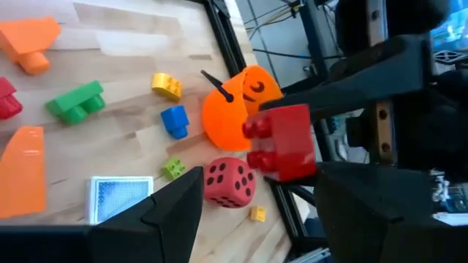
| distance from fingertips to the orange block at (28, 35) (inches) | 13.3 |
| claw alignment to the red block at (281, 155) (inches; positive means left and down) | -0.4, -0.5 |
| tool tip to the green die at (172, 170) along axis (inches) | 10.6 |
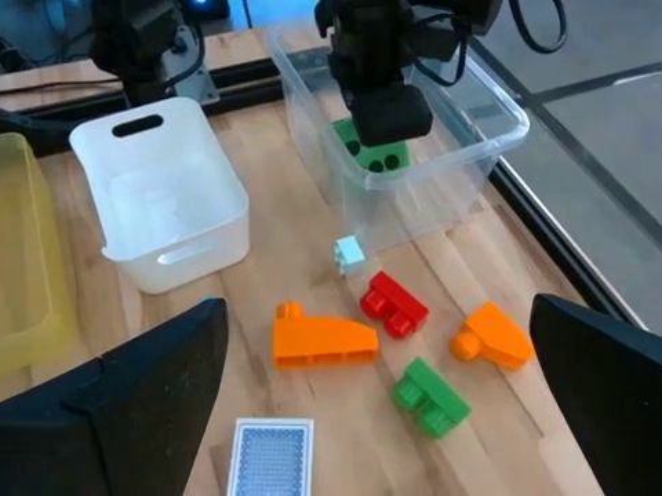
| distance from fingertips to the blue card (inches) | 12.0 |
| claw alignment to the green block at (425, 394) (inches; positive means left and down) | -2.2, +8.0 |
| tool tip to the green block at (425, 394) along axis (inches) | 8.9 |
